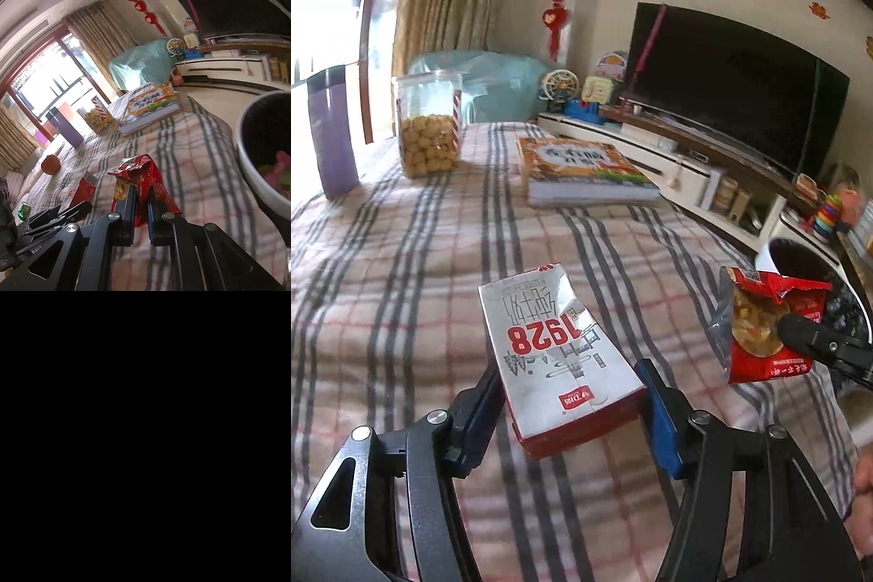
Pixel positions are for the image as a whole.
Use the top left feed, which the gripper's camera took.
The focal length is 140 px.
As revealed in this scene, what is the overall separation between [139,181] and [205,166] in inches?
3.26

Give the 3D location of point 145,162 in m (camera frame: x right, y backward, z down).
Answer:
(0.000, -0.133, 0.017)

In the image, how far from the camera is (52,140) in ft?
7.336

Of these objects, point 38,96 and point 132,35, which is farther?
point 38,96

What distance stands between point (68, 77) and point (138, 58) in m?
2.516

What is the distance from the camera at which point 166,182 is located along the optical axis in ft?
0.595

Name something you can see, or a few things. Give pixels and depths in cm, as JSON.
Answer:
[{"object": "red snack bag", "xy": [147, 179], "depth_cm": 11.6}, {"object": "white bin", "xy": [254, 179], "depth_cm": 10.1}]

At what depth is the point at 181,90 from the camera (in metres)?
1.606

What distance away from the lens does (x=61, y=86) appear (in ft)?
9.985

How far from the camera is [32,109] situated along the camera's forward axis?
105.26 inches

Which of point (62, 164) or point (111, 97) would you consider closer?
point (62, 164)

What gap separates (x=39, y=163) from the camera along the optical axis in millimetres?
1513

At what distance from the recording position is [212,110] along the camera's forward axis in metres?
1.050

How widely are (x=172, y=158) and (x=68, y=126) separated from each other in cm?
47.6

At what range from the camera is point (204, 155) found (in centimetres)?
16.1

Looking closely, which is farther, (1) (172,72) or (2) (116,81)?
(2) (116,81)

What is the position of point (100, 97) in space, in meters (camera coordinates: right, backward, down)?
(-0.871, -2.486, -0.957)

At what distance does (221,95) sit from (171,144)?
123.6cm
